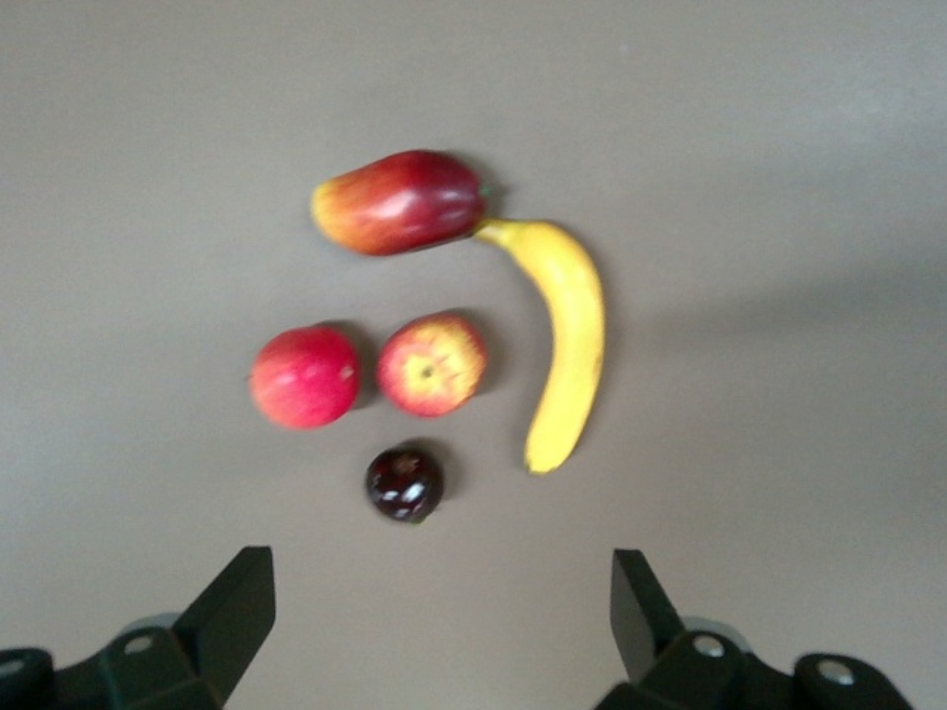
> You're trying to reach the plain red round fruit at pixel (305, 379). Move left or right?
left
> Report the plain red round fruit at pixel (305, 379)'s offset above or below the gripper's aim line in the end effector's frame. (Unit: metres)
0.029m up
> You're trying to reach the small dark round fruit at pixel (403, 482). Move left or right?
left
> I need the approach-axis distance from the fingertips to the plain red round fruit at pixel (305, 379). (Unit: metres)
0.240m
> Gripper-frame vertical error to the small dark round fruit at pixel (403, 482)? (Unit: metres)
0.052m down
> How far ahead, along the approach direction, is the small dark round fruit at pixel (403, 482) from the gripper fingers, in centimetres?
26.1cm
